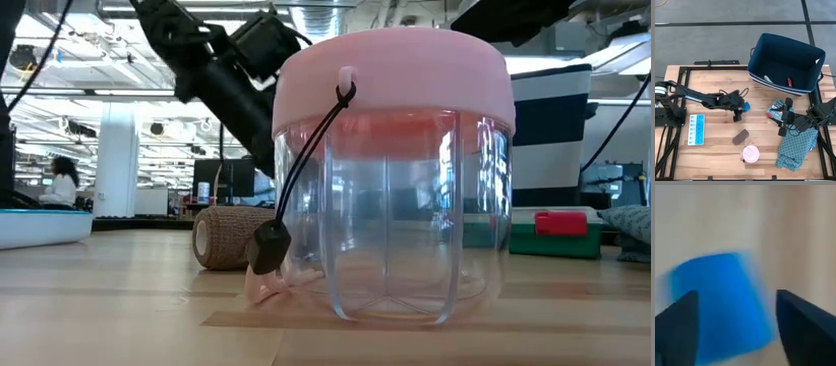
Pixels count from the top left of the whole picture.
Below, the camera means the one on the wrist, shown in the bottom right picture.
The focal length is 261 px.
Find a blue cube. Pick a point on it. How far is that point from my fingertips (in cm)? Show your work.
Where the fingertips would meet: at (740, 302), depth: about 11.0 cm
Blue cube: at (718, 309), depth: about 12.8 cm
Forward = object depth - fingertip depth = 12.8 - 11.0 = 1.8 cm
Right of the fingertips: about -0.9 cm
Down from the fingertips: about 0.7 cm
Straight-line distance = sqrt(forward^2 + right^2 + down^2) = sqrt(1.8^2 + (-0.9)^2 + 0.7^2) = 2.1 cm
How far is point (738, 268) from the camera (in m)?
0.140
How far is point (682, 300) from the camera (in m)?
0.093
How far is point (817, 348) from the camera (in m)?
0.071
